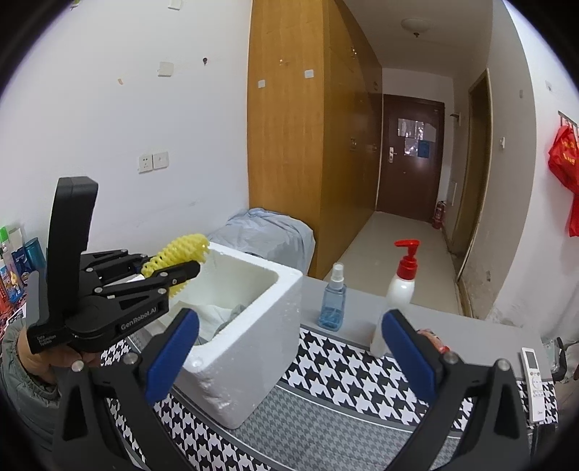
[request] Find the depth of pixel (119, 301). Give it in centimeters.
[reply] Maybe 11.7 centimeters.
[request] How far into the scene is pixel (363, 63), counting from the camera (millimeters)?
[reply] Somewhere near 1641 millimeters.
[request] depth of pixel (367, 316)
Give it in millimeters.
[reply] Depth: 408 millimeters.
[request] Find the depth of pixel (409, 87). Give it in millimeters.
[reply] Depth: 2461 millimeters.
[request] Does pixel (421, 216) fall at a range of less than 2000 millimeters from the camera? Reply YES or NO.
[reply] NO
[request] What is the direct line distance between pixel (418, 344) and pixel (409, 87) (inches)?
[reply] My estimate is 156.0 inches.
